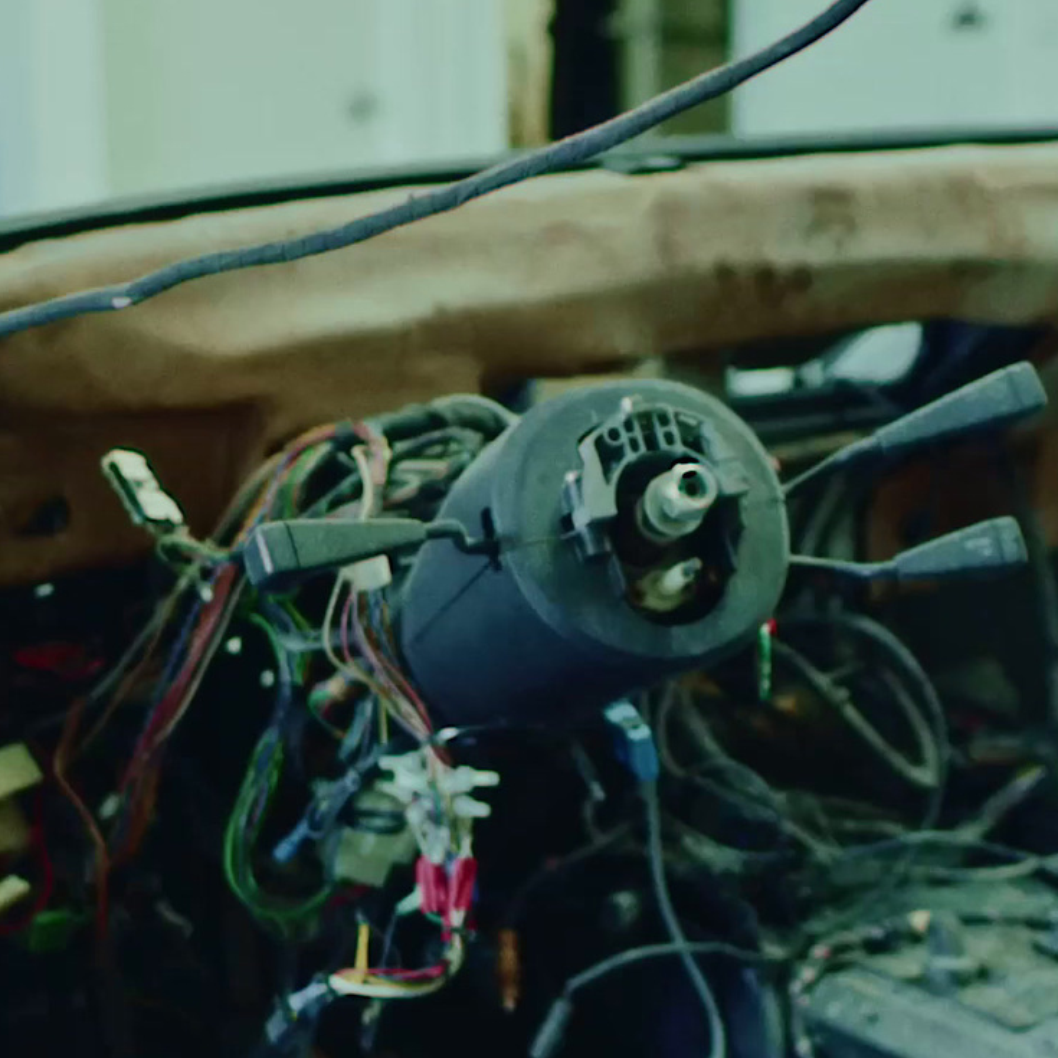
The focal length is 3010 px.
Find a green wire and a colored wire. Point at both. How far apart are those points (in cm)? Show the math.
Green wire: at (251, 816), depth ≈ 155.4 cm
Colored wire: at (694, 969), depth ≈ 154.4 cm
Offset in the image plane ≈ 24.1 cm
Depth offset = 155.4 − 154.4 = 1.0 cm
Straight-line distance = √(offset in the image plane² + depth offset²) = √(24.1² + 1.0²) = 24.1 cm
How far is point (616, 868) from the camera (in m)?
1.664
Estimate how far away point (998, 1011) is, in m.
1.504
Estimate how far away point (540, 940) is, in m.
1.662
